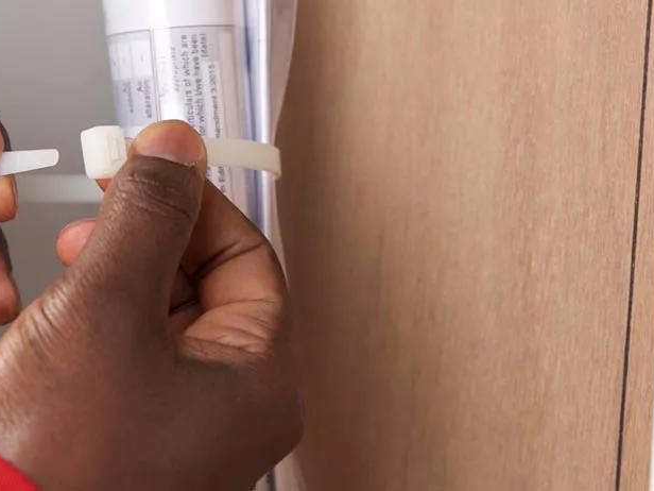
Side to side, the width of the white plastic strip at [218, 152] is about 0.7 centimeters.
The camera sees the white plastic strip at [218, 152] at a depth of 52.0 centimeters.
